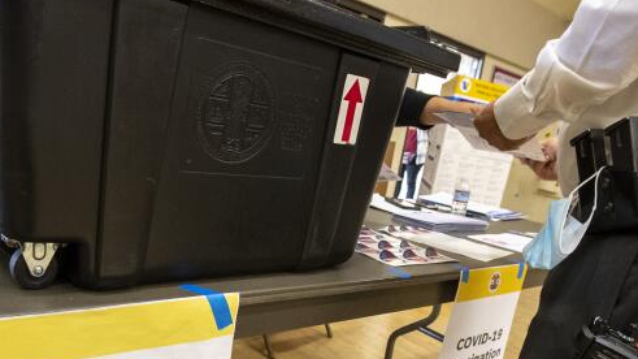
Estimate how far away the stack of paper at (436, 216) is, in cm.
133.3
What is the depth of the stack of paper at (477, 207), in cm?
170.6
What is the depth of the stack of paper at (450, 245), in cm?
110.7
